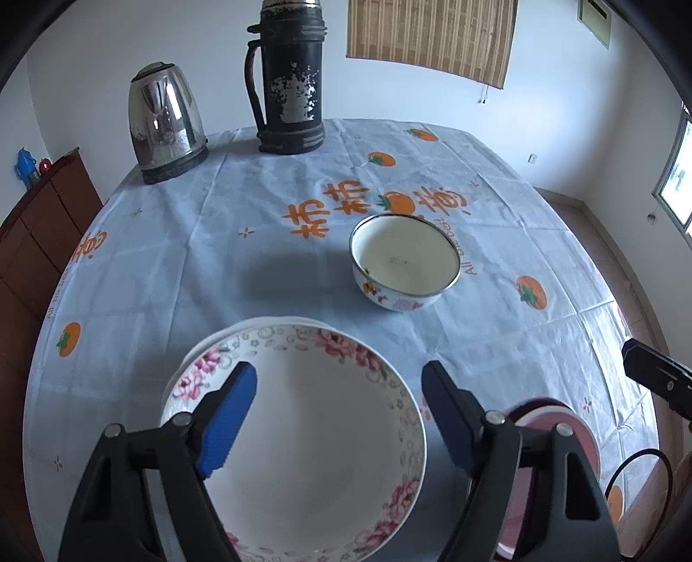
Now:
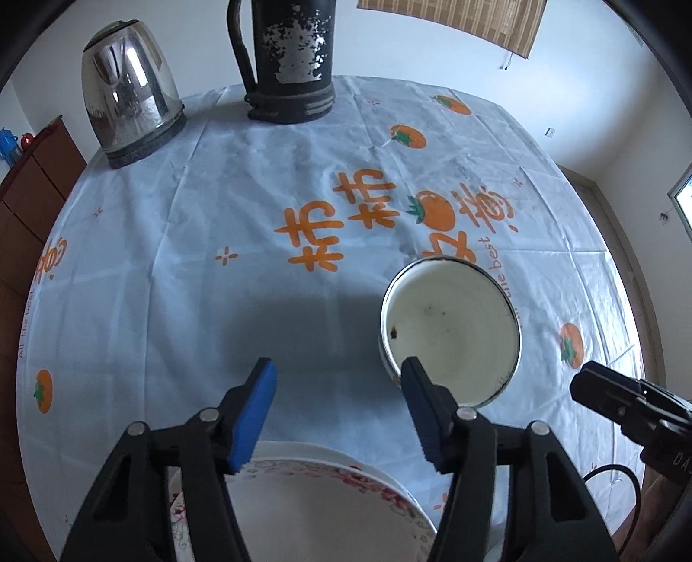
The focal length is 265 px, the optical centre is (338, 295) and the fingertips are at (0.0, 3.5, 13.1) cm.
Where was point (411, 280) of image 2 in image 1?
[373, 232]
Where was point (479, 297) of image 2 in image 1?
[427, 241]
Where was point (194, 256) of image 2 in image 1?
[221, 233]
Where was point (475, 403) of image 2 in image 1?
[422, 293]
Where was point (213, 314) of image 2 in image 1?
[234, 266]
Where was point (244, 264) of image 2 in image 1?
[258, 236]
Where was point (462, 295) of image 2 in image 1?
[414, 242]
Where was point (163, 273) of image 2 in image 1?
[197, 244]
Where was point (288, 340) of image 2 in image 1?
[289, 277]
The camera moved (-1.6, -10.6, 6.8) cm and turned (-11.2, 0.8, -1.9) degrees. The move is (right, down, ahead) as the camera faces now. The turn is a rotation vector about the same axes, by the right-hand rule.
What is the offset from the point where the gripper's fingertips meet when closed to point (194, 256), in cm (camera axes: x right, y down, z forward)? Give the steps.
In image 1: (221, 233)
Lens distortion: noticeable, but triangulation still works here
Without the rotation = (221, 233) rotated by (11.2, -0.8, 1.9) degrees = (211, 170)
Parallax in y = 170 - 256 = -86 px
Pixels from centre = 170 - 295 = -125 px
Depth = (focal length · move down - pixels from centre · move ahead) / parallax = (265 · (-10.6) - (-125) · 6.8) / (-86) = (-2809 - (-850)) / (-86) = -1959 / (-86) = 22.8 cm
Right of the camera ≈ -13.9 cm
Down from the camera ≈ -3.8 cm
Offset = (right, down, depth) - fingertips = (-13.9, -3.8, 22.8) - (0.0, 3.5, 13.1) = (-13.9, -7.3, 9.7) cm
Is that point where the fingertips would close? no
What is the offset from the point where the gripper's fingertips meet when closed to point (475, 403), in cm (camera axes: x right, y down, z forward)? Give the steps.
In image 1: (422, 293)
Lens distortion: too large to triangulate
Estimated depth ≈ 14.1 cm
Right of the camera ≈ 8.7 cm
Down from the camera ≈ 6.8 cm
Offset = (right, down, depth) - fingertips = (8.7, 6.8, 14.1) - (0.0, 3.5, 13.1) = (8.7, 3.3, 1.0) cm
Is that point where the fingertips would close? no
